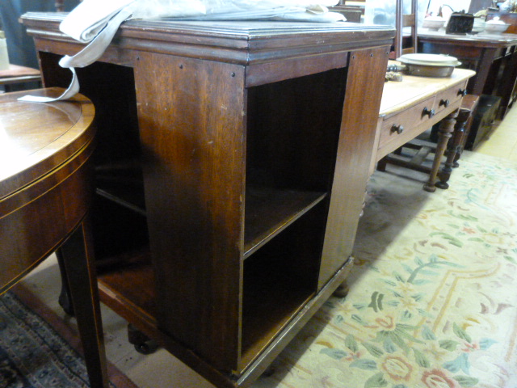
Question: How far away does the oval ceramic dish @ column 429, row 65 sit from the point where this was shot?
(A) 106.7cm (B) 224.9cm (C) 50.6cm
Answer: B

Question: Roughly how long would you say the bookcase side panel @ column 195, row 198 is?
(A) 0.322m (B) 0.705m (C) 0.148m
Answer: B

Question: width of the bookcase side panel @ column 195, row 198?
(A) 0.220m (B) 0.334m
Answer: A

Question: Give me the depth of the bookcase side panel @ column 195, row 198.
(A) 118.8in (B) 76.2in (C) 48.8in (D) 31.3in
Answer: C

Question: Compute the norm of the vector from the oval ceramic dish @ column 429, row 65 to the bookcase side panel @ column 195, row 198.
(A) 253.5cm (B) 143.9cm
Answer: B

